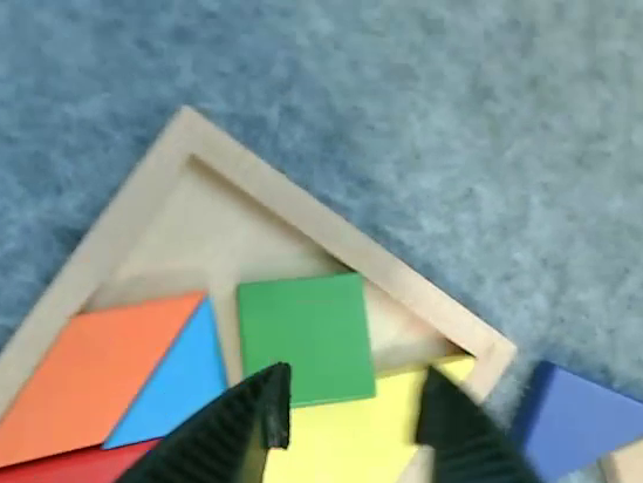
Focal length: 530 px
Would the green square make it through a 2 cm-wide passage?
no
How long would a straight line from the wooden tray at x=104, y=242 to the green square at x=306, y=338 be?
~6.0 cm
